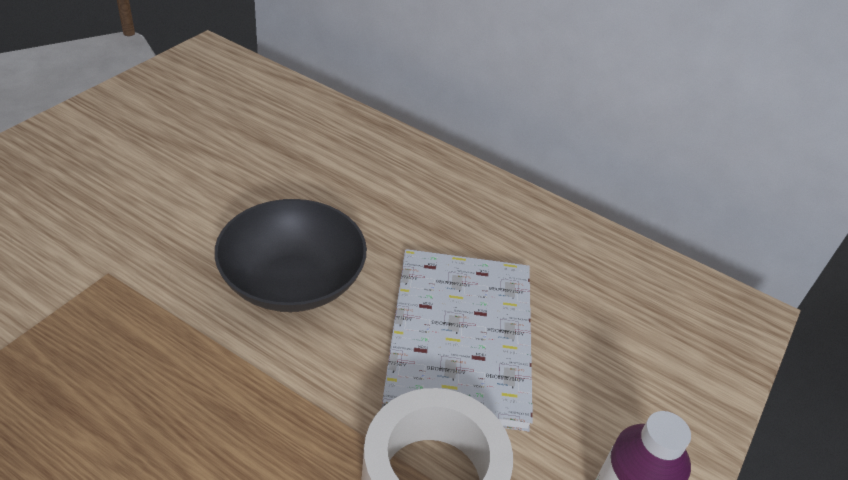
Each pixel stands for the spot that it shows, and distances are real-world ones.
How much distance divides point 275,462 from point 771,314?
1.663ft

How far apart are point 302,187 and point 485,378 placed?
1.025 ft

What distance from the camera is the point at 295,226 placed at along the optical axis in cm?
75.5

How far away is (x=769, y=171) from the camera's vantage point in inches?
32.27

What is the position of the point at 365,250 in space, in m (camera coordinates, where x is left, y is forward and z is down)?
(0.055, 0.708, 0.010)

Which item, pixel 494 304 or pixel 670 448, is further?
pixel 494 304

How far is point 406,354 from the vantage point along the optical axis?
66.0 cm

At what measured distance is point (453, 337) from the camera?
0.679 meters

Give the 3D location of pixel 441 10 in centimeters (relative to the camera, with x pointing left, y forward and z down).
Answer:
(-2.2, 94.3, -28.7)

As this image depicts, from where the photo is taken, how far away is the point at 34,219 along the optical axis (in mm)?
752

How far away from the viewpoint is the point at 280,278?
0.722 m

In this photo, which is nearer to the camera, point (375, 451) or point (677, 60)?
point (375, 451)

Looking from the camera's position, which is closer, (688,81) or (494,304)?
(494,304)

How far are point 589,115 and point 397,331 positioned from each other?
39.5 centimetres

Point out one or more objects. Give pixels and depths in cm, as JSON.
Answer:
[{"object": "bowl", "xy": [290, 254], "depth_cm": 74.7}]

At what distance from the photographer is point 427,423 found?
23.48 inches

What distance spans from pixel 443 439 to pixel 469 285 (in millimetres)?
168

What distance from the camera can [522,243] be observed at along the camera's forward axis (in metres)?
0.798
